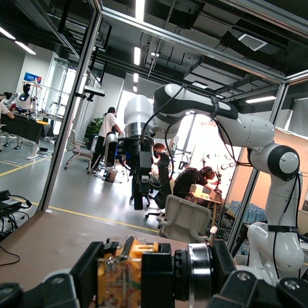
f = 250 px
**Question:** How far does the switch at (x=121, y=279) sit from the surface at (x=202, y=288)? I need it in cm. Just the number.
**Answer:** 4.2

**Question:** Now find how far the surface at (x=280, y=201) is from the surface at (x=193, y=108). I need it in cm. Just the number.
**Answer:** 45.9

**Question:** How much distance separates the camera from the switch at (x=121, y=279)? I need it in cm. Just the number.
**Answer:** 12.9

**Question:** Along the viewing direction, how far away is the surface at (x=1, y=255)? I need it in cm. Just the number.
**Answer:** 98.6

